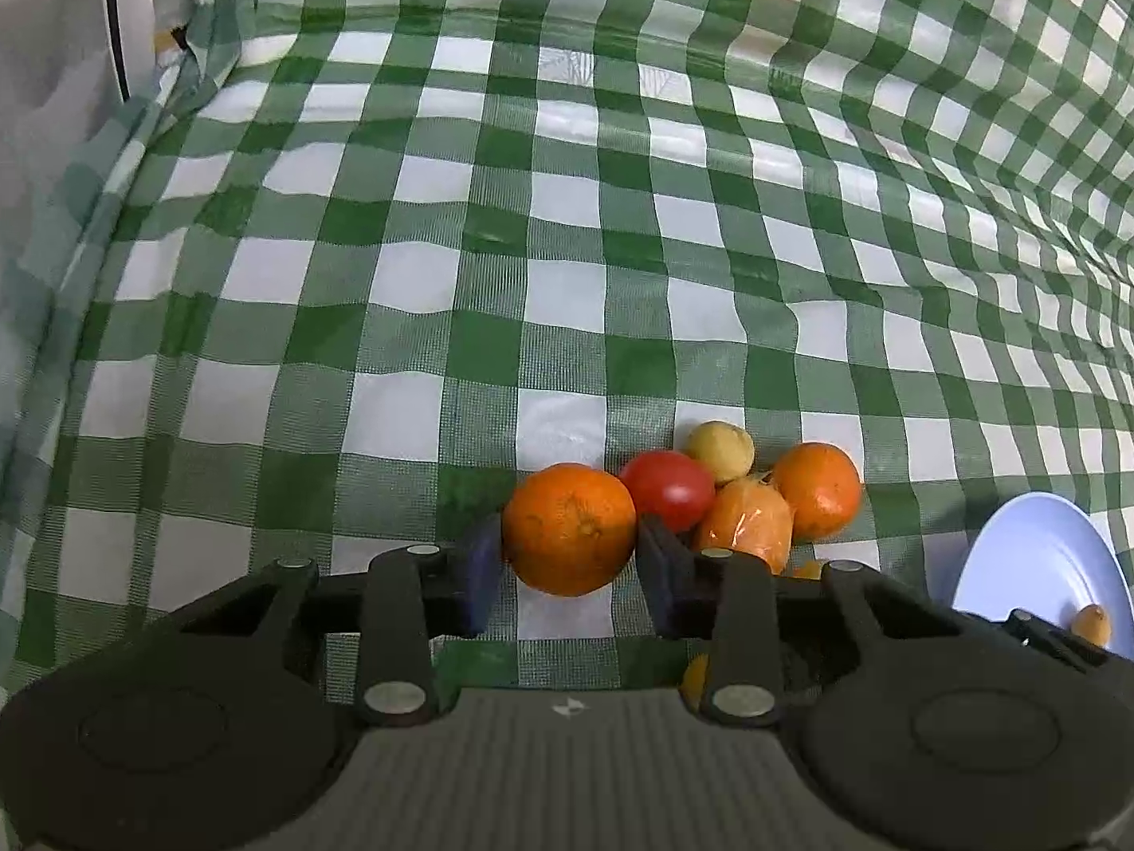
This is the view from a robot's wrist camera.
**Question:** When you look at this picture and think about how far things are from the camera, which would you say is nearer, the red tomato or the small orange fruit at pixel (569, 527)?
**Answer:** the small orange fruit

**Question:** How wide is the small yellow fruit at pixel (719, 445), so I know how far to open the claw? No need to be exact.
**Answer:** approx. 25 millimetres

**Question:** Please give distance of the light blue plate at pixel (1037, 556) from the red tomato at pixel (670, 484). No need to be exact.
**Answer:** approx. 223 millimetres

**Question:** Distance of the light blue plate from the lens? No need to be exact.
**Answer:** approx. 230 millimetres

